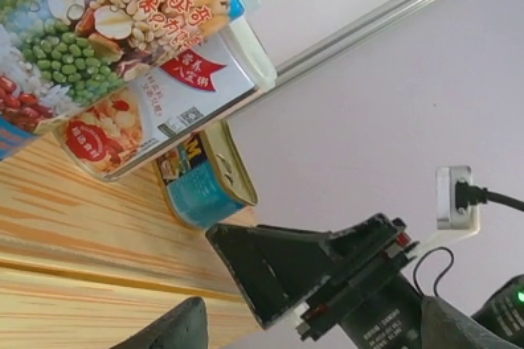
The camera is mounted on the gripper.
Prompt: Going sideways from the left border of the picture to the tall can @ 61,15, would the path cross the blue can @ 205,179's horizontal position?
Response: no

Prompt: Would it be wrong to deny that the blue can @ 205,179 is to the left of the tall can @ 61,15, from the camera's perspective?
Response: no

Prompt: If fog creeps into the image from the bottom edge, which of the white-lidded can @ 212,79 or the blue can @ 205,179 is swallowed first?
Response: the blue can

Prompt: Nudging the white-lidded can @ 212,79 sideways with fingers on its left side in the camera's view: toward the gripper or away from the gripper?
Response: toward the gripper

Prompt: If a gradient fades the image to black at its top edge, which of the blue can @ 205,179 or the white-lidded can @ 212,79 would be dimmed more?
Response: the white-lidded can

